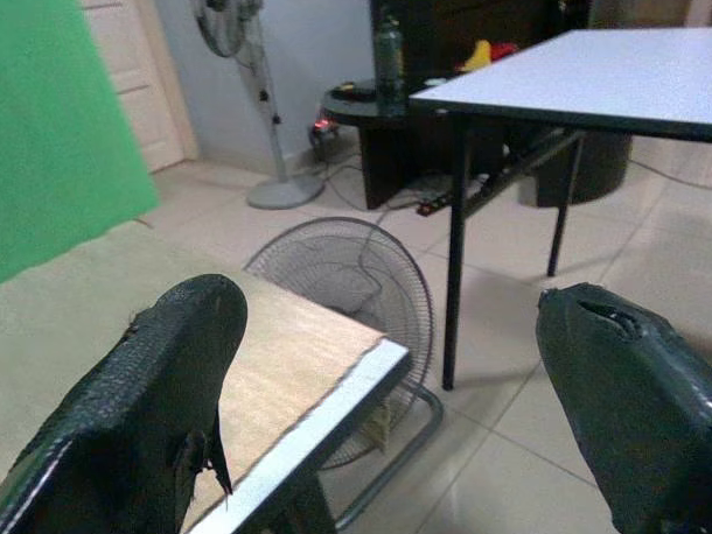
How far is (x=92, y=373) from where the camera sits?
64 mm

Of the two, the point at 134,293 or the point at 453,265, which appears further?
the point at 453,265

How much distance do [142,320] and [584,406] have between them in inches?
3.05

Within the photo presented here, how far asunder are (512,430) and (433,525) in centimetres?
27.2

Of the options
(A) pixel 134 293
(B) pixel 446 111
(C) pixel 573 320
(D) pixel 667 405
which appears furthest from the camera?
(B) pixel 446 111

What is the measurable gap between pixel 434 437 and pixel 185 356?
1.025 metres

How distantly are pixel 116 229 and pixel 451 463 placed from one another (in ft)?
2.568

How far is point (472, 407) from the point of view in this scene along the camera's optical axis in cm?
107.0

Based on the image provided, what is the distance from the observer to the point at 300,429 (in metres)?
0.261

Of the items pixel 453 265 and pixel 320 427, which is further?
pixel 453 265

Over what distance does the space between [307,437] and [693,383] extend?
0.723 ft

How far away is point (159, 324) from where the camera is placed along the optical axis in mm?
74

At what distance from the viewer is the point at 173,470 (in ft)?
0.230

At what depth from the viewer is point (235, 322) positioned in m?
0.096

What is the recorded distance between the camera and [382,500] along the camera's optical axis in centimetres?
90.6

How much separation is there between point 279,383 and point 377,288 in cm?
63.6

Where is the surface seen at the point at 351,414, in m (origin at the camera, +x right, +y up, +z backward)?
(-0.002, -0.084, -0.270)

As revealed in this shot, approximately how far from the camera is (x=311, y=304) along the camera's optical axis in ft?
1.117

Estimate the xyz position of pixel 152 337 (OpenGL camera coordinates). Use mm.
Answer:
(-30, -10, -70)

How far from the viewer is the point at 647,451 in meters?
0.068

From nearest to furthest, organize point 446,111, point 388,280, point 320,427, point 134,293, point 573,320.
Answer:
1. point 573,320
2. point 320,427
3. point 134,293
4. point 446,111
5. point 388,280

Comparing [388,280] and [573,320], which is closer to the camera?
[573,320]

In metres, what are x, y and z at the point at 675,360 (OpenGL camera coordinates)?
(0.045, -0.013, -0.066)
